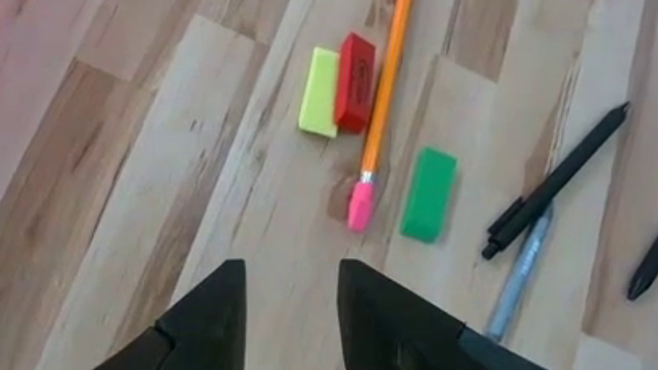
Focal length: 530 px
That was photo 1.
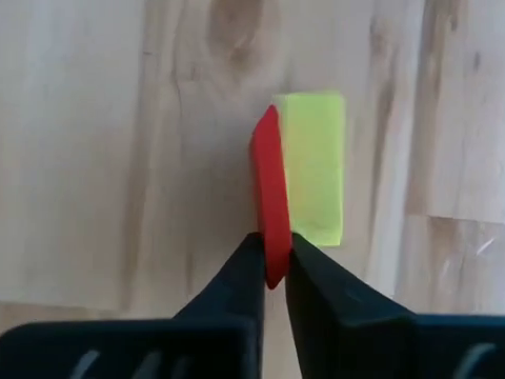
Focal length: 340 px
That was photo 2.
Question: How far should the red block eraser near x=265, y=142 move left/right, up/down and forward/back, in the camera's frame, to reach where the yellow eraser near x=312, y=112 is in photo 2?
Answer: 1.6 centimeters to the right, 1.1 centimeters up, 1.1 centimeters forward

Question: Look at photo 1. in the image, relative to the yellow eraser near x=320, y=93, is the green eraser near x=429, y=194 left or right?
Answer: Right

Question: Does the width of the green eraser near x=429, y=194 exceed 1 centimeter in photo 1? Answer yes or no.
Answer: Yes

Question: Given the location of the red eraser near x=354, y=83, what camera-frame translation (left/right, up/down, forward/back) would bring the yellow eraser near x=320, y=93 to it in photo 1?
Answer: 1.7 centimeters to the right, 0.4 centimeters up, 0.6 centimeters back

